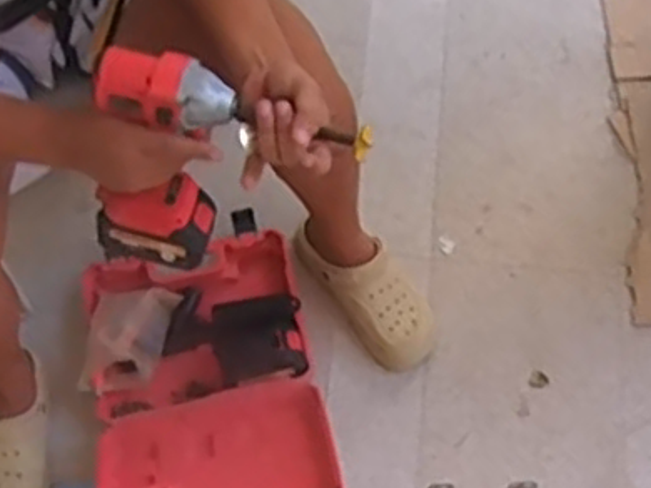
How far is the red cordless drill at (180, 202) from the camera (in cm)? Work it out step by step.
Edge pixels: (173, 52), (144, 260)
Actual size ≈ 20.8 cm
Size in the image = √((173 - 144)² + (260 - 52)²) = 210 px
Focal length ≈ 950 px
Depth = focal length · actual size / size in the image = 950 · 20.8 / 210 = 94.1 cm
